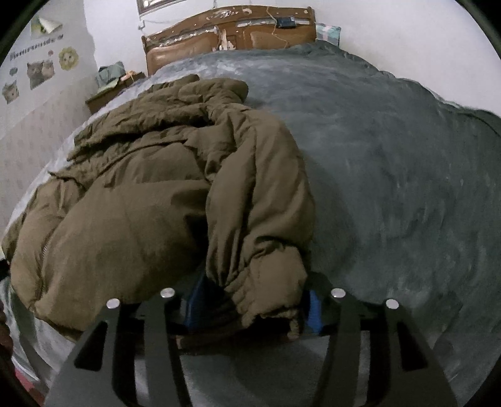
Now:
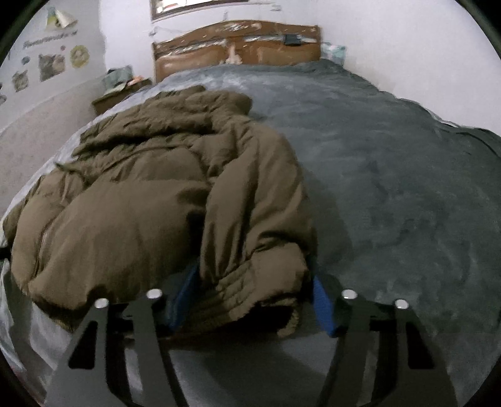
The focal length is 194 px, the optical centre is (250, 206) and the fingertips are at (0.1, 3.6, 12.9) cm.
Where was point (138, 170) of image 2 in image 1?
[133, 171]
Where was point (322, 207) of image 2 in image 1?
[329, 199]
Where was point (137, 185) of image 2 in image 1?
[133, 189]
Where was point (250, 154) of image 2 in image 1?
[247, 148]
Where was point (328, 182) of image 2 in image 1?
[334, 170]
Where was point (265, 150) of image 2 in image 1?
[263, 142]
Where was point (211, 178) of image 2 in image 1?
[209, 176]
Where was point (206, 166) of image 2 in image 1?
[203, 162]
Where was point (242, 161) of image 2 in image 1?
[239, 156]
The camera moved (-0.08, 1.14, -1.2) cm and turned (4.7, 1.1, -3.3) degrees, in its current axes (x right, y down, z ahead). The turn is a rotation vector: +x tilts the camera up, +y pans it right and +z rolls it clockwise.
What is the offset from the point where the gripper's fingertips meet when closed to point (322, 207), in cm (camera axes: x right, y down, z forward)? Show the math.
Same point in image 1: (329, 199)
Lens distortion: small
With the camera's turn undone = (329, 199) rotated by (-4.7, -1.1, 3.3) degrees = (325, 219)
Disparity in y = 219 - 207 = 12 px
Pixels from centre = 219 - 206 = 13 px
Depth = (focal length × move down - pixels from centre × move ahead) / disparity = (194 × 1.14 - 13 × (-1.2)) / 12 = (221.16 - (-15.6)) / 12 = 236.76 / 12 = 19.7 cm
Right of the camera ≈ 7.7 cm
Down from the camera ≈ 0.1 cm
From the fingertips = (right, down, depth) - fingertips = (7.7, 0.1, 19.7) - (0.1, 3.6, 12.9) = (7.6, -3.5, 6.8) cm
Between the fingers? no
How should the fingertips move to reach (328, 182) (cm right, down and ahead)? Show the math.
Same point in image 1: (334, 170)
Lens distortion: small
With the camera's turn undone = (334, 170) rotated by (-4.7, -1.1, 3.3) degrees = (330, 191)
Disparity in y = 191 - 182 = 9 px, too small to triangulate
Estimated depth ≈ 23.4 cm
Right of the camera ≈ 10.0 cm
Down from the camera ≈ -3.1 cm
From the fingertips = (right, down, depth) - fingertips = (10.0, -3.1, 23.4) - (0.1, 3.6, 12.9) = (9.9, -6.7, 10.5) cm
Between the fingers? no
